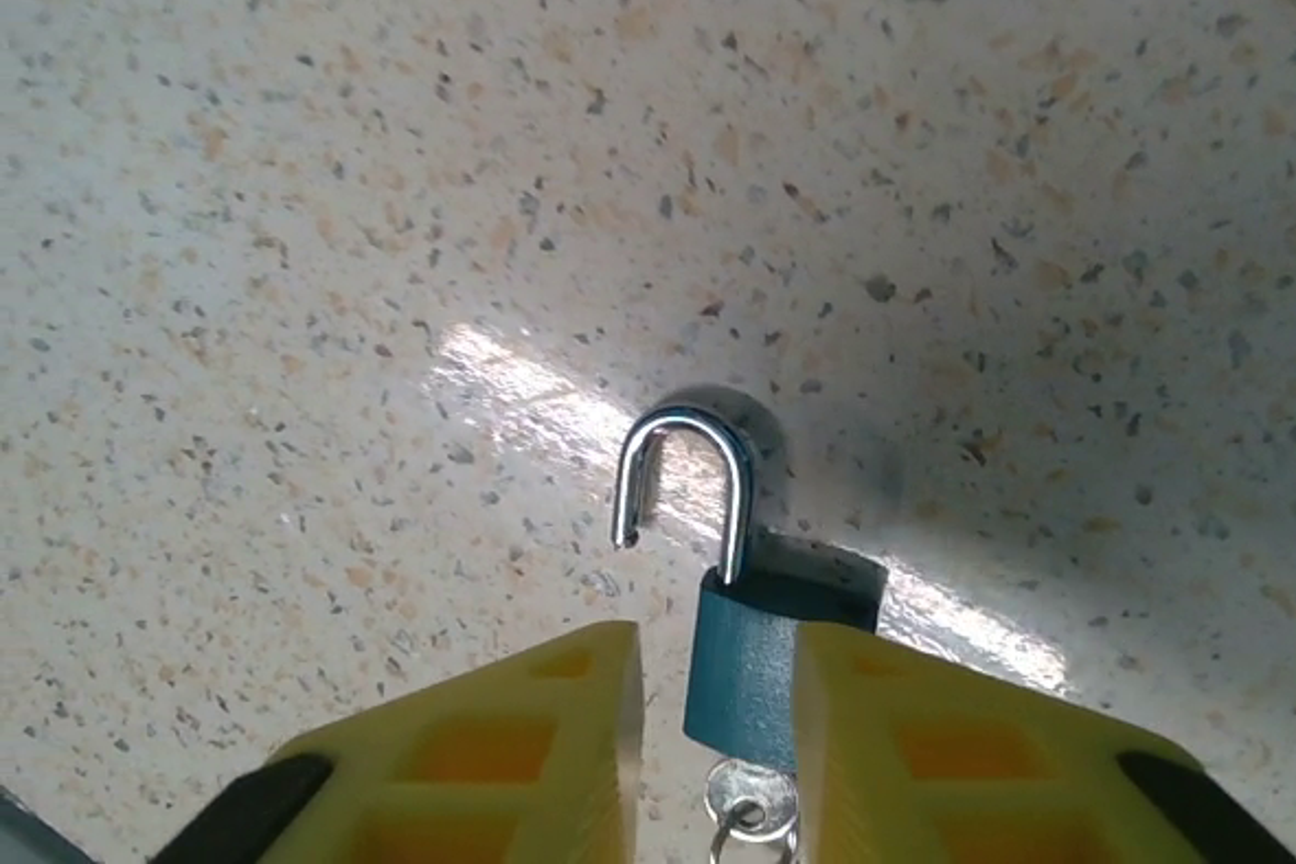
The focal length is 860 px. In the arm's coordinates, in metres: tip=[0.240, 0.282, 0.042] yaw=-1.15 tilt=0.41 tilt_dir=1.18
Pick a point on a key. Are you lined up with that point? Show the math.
Key: pixel (748, 821)
Where the gripper would land: (776, 558)
Offset right in the picture ≈ -0.005 m
Offset up in the picture ≈ -0.046 m
Picture right, in the arm's axes = (cos(yaw), sin(yaw)) = (cos(-1.15), sin(-1.15)) = (0.408, -0.913)
Picture up, in the arm's axes = (-sin(yaw), cos(yaw)) = (0.913, 0.408)
Move = offset right × picture right + offset up × picture up = -0.005 × (0.408, -0.913) + (-0.046) × (0.913, 0.408) = (-0.044, -0.014) m
New position = tip + move = (0.240, 0.282) + (-0.044, -0.014) = (0.196, 0.268) m
Length of the move = √((-0.044)² + (-0.014)²) = 0.046 m
Lined up (within 0.02 m)? 0.046 ≥ 0.02, so no
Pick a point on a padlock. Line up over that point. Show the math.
Padlock: pixel (742, 672)
Where the gripper would land: (776, 558)
Offset right in the picture ≈ -0.003 m
Offset up in the picture ≈ -0.013 m
Picture right, in the arm's axes = (cos(yaw), sin(yaw)) = (cos(-1.15), sin(-1.15)) = (0.408, -0.913)
Picture up, in the arm's axes = (-sin(yaw), cos(yaw)) = (0.913, 0.408)
Move = offset right × picture right + offset up × picture up = -0.003 × (0.408, -0.913) + (-0.013) × (0.913, 0.408) = (-0.013, -0.003) m
New position = tip + move = (0.240, 0.282) + (-0.013, -0.003) = (0.227, 0.279) m
Length of the move = √((-0.013)² + (-0.003)²) = 0.013 m
Lined up to begin with (within 0.02 m)? 0.013 < 0.02, so yes
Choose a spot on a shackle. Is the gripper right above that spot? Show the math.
Shackle: pixel (685, 452)
Where the gripper would land: (776, 558)
Offset right in the picture ≈ -0.014 m
Offset up in the picture ≈ 0.014 m
Picture right, in the arm's axes = (cos(yaw), sin(yaw)) = (cos(-1.15), sin(-1.15)) = (0.408, -0.913)
Picture up, in the arm's axes = (-sin(yaw), cos(yaw)) = (0.913, 0.408)
Move = offset right × picture right + offset up × picture up = -0.014 × (0.408, -0.913) + 0.014 × (0.913, 0.408) = (0.007, 0.018) m
New position = tip + move = (0.240, 0.282) + (0.007, 0.018) = (0.247, 0.300) m
Length of the move = √(0.007² + 0.018²) = 0.019 m
Lined up (within 0.02 m)? 0.019 < 0.02, so yes
